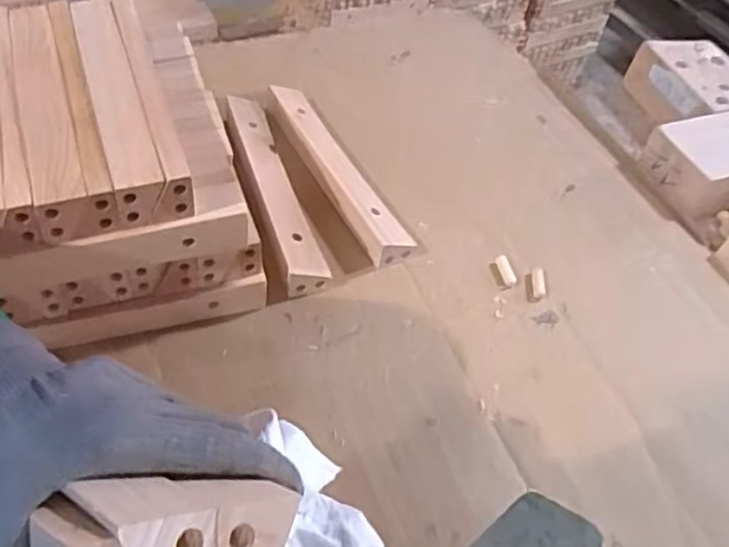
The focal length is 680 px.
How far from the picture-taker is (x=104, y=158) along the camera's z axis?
17.59 inches

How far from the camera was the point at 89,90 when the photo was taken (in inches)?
19.49

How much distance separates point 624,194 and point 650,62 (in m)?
0.182

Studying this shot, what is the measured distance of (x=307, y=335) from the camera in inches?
22.32

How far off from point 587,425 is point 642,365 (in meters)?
0.080

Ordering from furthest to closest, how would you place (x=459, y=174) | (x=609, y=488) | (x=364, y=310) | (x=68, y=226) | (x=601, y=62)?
(x=601, y=62) > (x=459, y=174) > (x=364, y=310) > (x=609, y=488) > (x=68, y=226)

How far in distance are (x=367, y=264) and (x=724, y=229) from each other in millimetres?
353

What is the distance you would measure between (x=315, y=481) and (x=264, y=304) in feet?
0.543

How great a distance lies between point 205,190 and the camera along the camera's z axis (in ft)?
1.613

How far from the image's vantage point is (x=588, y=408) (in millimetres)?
557

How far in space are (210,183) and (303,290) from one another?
136 mm

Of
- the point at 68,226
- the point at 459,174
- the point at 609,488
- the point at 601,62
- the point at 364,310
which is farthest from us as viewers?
the point at 601,62

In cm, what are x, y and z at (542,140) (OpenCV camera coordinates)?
(19.0, -14.4, 75.6)

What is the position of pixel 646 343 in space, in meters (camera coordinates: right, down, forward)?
(0.235, 0.059, 0.606)

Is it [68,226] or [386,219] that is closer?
[68,226]

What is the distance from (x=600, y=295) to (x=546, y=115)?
9.32 inches

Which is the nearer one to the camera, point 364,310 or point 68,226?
point 68,226

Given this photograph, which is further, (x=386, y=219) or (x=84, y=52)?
(x=386, y=219)

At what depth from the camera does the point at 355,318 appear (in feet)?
1.899

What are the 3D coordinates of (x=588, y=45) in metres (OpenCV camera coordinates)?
(0.592, -0.612, 1.882)

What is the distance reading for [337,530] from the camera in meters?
0.463

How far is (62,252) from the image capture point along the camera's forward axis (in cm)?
45.3

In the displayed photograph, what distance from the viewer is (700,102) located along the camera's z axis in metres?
0.750
